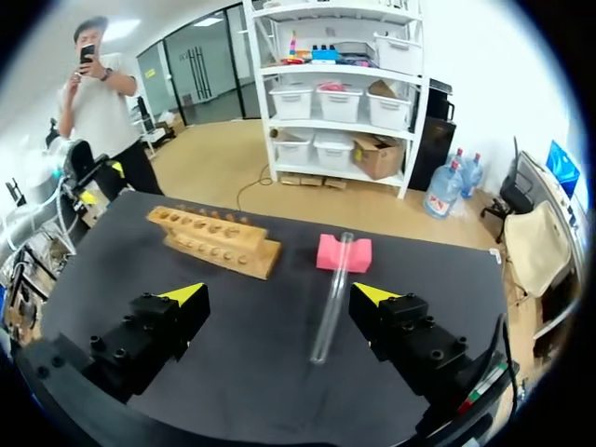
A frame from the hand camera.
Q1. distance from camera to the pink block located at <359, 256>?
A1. About 0.27 m

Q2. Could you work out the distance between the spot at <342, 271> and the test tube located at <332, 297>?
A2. About 0.04 m

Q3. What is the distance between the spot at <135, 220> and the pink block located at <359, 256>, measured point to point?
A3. About 0.56 m

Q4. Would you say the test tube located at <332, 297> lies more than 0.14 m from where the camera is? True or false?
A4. True

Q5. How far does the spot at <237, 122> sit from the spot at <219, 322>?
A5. About 3.58 m

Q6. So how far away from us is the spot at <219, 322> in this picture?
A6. About 0.25 m

